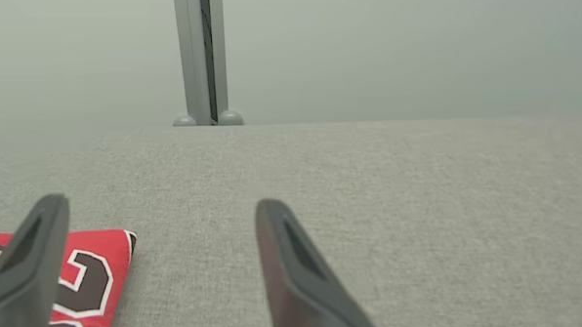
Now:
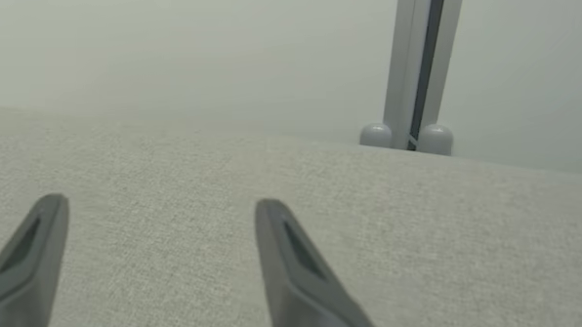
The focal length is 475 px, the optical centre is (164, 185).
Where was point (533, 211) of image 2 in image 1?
[245, 149]
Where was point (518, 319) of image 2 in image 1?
[212, 213]
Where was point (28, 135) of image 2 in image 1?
out of view
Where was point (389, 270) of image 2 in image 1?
[135, 201]
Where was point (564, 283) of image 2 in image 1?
[249, 187]
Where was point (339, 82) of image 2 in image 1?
[147, 86]
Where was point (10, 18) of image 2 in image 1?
out of view
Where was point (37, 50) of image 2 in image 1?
out of view
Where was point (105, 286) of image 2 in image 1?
out of view
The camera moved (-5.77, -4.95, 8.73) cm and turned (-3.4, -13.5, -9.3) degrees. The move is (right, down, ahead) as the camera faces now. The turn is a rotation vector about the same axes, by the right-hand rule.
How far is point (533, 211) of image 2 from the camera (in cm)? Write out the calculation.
In image 1: (245, 149)
Lens distortion: too large to triangulate
Depth: about 27.3 cm
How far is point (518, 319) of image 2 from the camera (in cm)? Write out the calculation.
In image 1: (212, 213)
Lens distortion: too large to triangulate
Depth: about 20.6 cm
